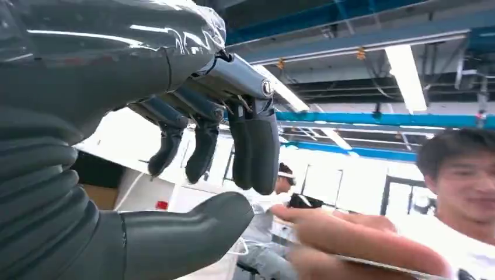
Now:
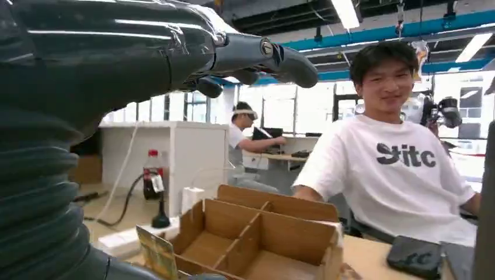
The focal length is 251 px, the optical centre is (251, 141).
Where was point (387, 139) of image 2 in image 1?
[473, 267]
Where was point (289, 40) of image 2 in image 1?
[344, 111]
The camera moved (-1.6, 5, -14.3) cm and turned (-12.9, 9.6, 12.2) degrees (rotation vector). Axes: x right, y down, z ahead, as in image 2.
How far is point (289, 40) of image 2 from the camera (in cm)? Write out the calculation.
In image 1: (344, 111)
Lens distortion: small
Corrected for the turn = (344, 111) rotated by (12.9, -9.6, -12.2) degrees = (288, 39)
Parallax in x = 288 − 289 = -1 px, too small to triangulate
Depth by eye ≈ 383.8 cm
